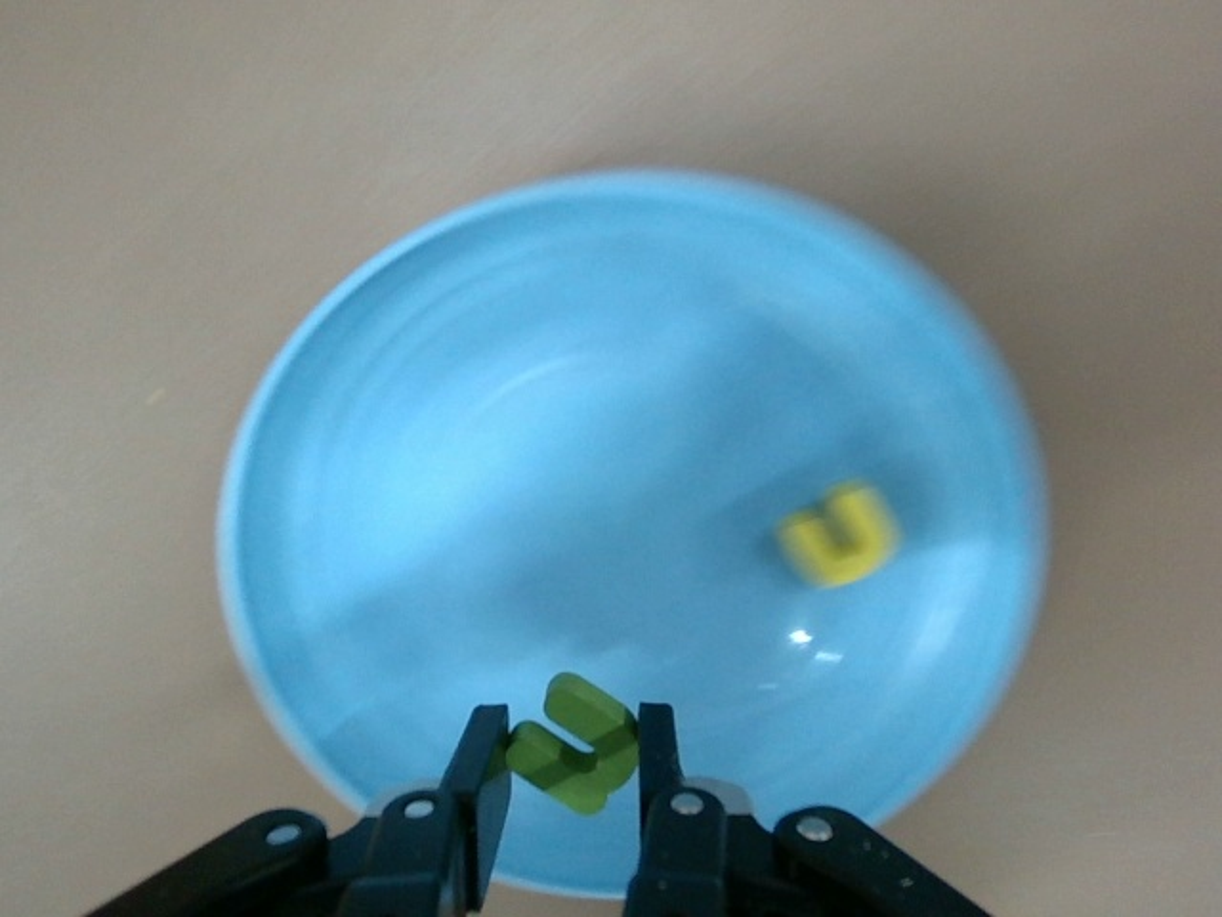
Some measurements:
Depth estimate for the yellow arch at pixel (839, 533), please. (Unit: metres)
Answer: Looks like 0.19 metres.
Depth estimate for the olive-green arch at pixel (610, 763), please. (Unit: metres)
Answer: Looks like 0.15 metres.
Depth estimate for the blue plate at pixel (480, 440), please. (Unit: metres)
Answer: Looks like 0.19 metres.
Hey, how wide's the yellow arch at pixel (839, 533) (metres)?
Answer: 0.03 metres wide.
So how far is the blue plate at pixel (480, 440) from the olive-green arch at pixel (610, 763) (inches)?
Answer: Close to 3 inches.
